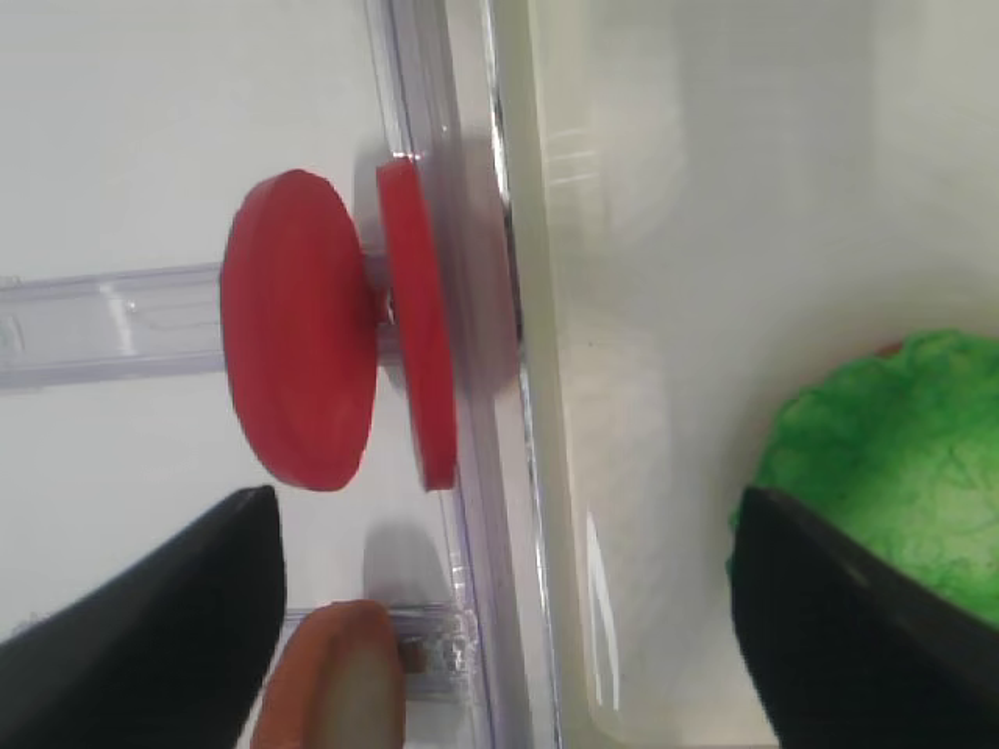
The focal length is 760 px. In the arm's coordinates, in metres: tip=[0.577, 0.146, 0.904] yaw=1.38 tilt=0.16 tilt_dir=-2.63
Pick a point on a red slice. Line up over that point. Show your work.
Red slice: pixel (300, 315)
Spot straight below the gripper: (541, 334)
Offset right in the picture: about -0.054 m
Offset up in the picture: about 0.018 m
Picture right, in the arm's axes = (cos(yaw), sin(yaw)) = (cos(1.38), sin(1.38)) = (0.190, 0.982)
Picture up, in the arm's axes = (-sin(yaw), cos(yaw)) = (-0.982, 0.190)
Move = offset right * picture right + offset up * picture up = -0.054 * (0.190, 0.982) + 0.018 * (-0.982, 0.190) = (-0.028, -0.050) m
Target = tip + move = (0.577, 0.146) + (-0.028, -0.050) = (0.549, 0.096) m
Length of the move = sqrt((-0.028)^2 + (-0.050)^2) = 0.057 m
Lined up before moving (within 0.02 m)? 0.057 >= 0.02, so no
